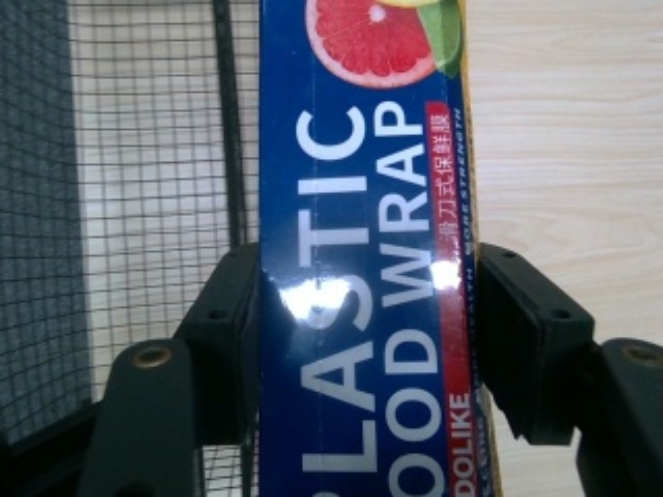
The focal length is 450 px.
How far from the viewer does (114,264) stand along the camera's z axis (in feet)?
1.125

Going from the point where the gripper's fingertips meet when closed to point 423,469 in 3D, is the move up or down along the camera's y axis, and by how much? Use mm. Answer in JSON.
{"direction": "down", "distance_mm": 33}

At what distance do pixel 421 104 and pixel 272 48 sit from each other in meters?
0.034

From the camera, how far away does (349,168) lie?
0.296 feet

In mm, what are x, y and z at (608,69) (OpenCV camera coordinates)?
(255, -165, 415)

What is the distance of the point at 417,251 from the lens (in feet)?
0.287

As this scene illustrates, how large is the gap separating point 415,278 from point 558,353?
2.7cm

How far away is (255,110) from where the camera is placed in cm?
35.6

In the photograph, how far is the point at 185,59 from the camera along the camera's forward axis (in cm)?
35.3

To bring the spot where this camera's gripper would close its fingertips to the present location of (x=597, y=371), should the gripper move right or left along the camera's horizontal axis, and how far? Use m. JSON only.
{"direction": "right", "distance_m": 0.032}

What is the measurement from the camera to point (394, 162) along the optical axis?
90mm

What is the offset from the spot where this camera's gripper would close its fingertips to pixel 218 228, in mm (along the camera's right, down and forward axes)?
(-98, -22, 242)

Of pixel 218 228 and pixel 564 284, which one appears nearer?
pixel 218 228

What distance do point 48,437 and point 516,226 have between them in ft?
1.291

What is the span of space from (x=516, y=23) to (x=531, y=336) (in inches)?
16.30

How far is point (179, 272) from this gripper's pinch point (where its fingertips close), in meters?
0.270

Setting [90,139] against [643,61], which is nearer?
[90,139]

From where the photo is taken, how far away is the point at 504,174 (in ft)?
1.300

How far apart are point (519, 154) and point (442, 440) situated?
36.8 centimetres

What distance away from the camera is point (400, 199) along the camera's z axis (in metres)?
0.089

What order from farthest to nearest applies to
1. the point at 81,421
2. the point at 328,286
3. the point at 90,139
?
the point at 90,139, the point at 328,286, the point at 81,421

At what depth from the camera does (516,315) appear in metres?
0.077

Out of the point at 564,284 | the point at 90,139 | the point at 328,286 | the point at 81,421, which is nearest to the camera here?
the point at 81,421

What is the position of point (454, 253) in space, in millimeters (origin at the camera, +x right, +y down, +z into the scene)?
(24, 1, 87)

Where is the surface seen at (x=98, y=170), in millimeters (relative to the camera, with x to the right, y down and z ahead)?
(-181, -60, 342)

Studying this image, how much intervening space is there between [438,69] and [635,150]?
1.374 feet

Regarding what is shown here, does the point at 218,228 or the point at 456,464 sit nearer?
the point at 456,464
